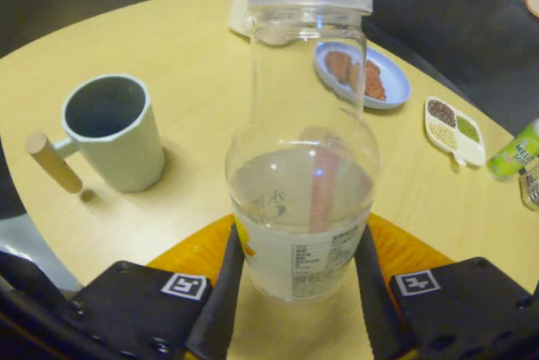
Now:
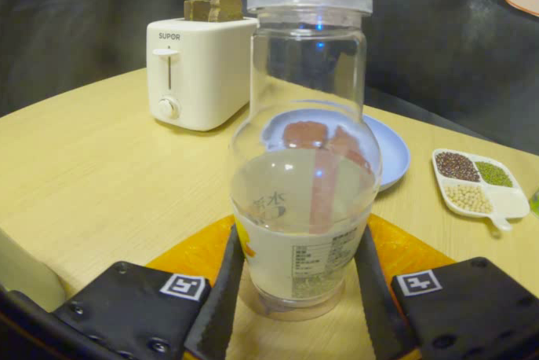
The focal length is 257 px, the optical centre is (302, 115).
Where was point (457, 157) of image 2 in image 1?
[445, 107]
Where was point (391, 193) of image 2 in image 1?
[390, 113]
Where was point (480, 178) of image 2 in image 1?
[456, 126]
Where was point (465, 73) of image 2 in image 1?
[474, 49]
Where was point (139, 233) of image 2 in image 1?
[230, 111]
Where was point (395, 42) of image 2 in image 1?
[425, 10]
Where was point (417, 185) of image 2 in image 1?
[410, 115]
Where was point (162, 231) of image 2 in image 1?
[246, 110]
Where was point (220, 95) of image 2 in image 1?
hidden
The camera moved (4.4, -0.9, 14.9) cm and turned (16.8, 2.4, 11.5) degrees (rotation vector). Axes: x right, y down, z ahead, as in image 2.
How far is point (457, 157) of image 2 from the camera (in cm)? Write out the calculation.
Match in image 1: (445, 107)
Lens distortion: too large to triangulate
Estimated depth ≈ 32.7 cm
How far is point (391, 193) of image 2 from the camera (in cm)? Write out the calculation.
Match in image 1: (390, 113)
Lens distortion: too large to triangulate
Estimated depth ≈ 27.0 cm
